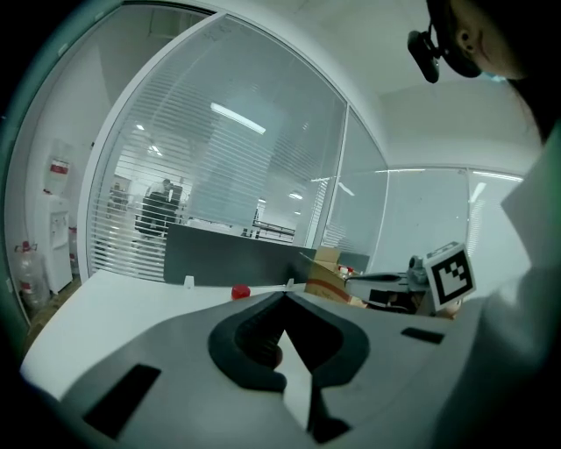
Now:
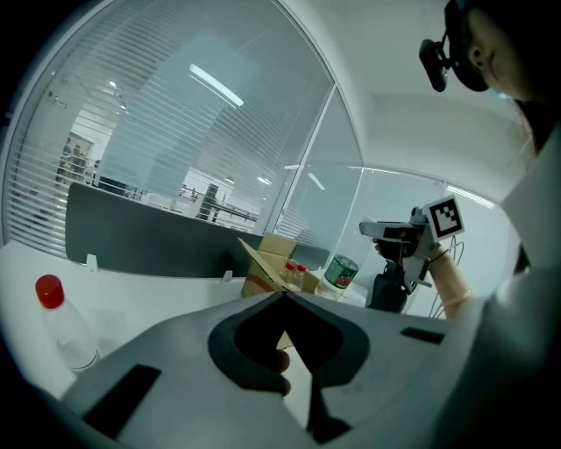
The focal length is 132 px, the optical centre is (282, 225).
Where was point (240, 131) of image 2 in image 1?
[287, 171]
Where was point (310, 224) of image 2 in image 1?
[349, 233]
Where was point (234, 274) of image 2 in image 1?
[295, 281]
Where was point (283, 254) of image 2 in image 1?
[332, 261]
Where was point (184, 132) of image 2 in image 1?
[250, 179]
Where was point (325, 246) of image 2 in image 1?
[364, 252]
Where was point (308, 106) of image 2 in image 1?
[331, 133]
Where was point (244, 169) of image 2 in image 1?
[294, 199]
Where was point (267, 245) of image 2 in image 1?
[320, 255]
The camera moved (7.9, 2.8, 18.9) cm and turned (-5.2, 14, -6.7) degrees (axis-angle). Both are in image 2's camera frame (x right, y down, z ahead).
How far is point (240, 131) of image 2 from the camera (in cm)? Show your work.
Same point in image 1: (287, 171)
Lens distortion: too large to triangulate
Estimated depth ≈ 48.5 cm
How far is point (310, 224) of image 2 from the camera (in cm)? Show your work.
Same point in image 1: (349, 233)
Lens distortion: small
Without the rotation = (349, 233) rotated by (5.2, -14, 6.7) degrees = (312, 226)
Shift in x = 312 - 310 = 2 px, too small to triangulate
Estimated depth ≈ 106.7 cm
